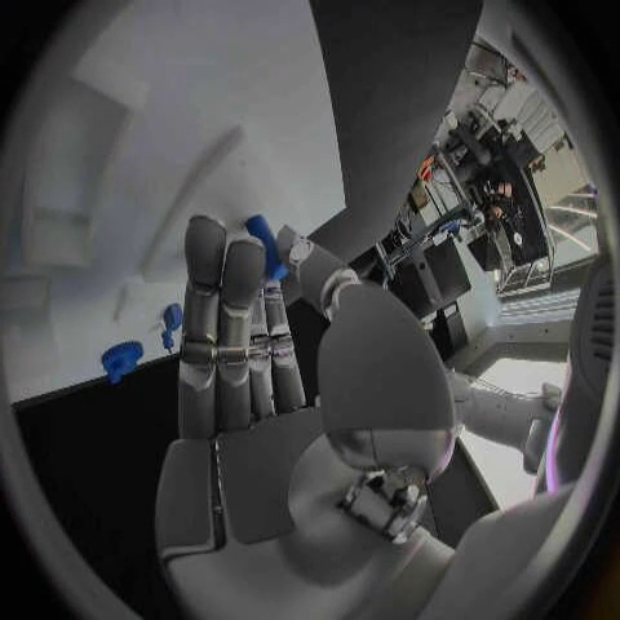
Depth of the point at <240, 127> from the viewer (cm)?
Around 6.5 centimeters

Camera-wise, the point at <255, 171> or the point at <381, 147>, which is closer?
The point at <255, 171>

Which is more close to camera, the point at <348, 244> or the point at <177, 273>?
The point at <177, 273>

Please determine how far apart the point at <381, 147> and the point at <240, 127> are. (in cm)
Around 14.1 centimeters

From the camera, how far is the point at <224, 198> (cm)?
Around 9.6 centimeters

